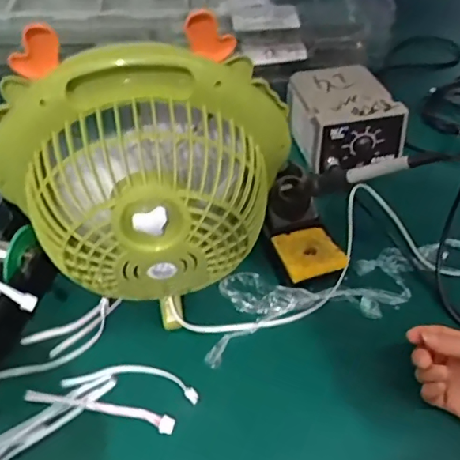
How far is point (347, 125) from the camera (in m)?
0.66
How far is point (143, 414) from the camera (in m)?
0.46
